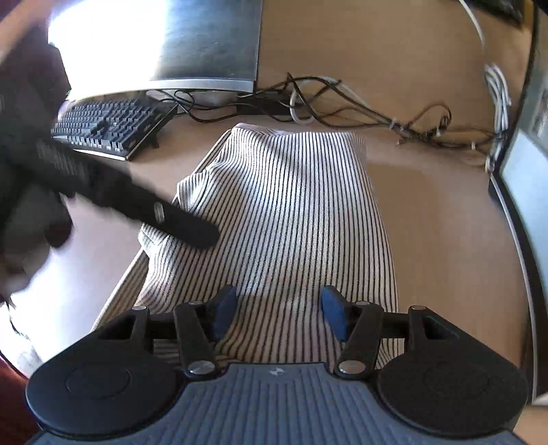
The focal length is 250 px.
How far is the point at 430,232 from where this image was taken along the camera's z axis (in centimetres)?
23.9

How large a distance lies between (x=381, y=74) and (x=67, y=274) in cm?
52.2

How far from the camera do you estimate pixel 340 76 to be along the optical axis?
1.263ft

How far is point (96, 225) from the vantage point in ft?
0.772

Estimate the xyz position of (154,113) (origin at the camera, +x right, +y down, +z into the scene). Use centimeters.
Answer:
(-19.9, -19.0, 34.3)

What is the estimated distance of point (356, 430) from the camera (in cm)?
3.8

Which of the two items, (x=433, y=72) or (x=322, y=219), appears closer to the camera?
(x=322, y=219)

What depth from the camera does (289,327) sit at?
5.12 inches

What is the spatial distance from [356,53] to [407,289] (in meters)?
0.385

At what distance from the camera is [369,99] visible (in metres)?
0.389

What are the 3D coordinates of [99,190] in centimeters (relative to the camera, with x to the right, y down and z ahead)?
(-6.5, -1.5, 7.5)

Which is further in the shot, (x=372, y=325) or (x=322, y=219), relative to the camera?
(x=322, y=219)

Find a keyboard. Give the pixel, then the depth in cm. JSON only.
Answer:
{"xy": [110, 128], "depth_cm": 34.3}

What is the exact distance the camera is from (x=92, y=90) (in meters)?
0.387

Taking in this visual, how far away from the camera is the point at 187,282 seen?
5.44 inches

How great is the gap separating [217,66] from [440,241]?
33.0cm

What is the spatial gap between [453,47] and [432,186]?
0.813ft

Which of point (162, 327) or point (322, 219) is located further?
point (322, 219)
